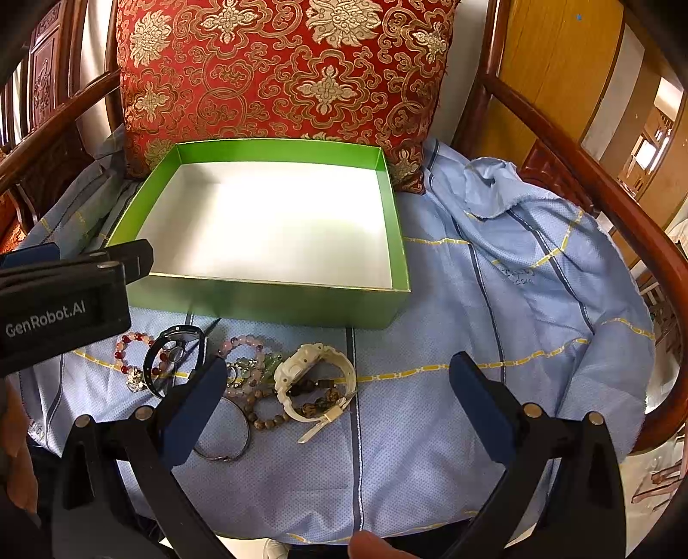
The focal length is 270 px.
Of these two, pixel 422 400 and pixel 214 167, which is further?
pixel 214 167

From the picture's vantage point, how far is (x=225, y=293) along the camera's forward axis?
19.2 cm

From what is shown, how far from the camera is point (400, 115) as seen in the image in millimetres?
264

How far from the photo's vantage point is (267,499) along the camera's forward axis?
15.0 centimetres

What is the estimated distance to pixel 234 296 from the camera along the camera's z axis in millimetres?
196

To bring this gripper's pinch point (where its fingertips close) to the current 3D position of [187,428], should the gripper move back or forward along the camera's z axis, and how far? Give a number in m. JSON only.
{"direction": "back", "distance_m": 0.063}

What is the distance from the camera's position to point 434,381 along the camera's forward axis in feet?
0.717

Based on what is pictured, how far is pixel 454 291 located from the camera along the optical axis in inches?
10.98

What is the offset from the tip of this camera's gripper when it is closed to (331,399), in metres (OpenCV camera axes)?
(-0.008, 0.062, 0.075)

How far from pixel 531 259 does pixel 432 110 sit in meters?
0.233

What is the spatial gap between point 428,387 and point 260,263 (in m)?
0.208

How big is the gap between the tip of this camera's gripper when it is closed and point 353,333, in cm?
11.8

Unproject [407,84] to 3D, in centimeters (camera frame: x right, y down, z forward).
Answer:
(7.6, -22.1, 23.2)

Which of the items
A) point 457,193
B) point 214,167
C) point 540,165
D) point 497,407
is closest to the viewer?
point 497,407

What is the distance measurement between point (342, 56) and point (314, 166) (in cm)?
14.9

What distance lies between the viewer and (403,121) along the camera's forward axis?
0.894 feet

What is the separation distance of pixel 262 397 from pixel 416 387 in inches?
5.35

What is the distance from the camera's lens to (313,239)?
11.68 inches

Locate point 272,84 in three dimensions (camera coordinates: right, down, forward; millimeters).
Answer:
(-74, -213, 223)

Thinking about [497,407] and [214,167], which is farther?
[214,167]

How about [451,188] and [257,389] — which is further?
[451,188]

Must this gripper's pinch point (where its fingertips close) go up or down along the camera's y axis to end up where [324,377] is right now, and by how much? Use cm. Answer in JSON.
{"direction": "down", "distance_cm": 4.8}

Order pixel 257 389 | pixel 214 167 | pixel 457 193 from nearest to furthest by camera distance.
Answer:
pixel 257 389 < pixel 214 167 < pixel 457 193

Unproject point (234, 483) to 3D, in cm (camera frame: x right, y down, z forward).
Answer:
(-8.5, 16.4, 15.4)

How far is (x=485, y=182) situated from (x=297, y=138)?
316mm

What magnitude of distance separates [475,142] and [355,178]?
0.283 metres

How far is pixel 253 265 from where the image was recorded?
0.886ft
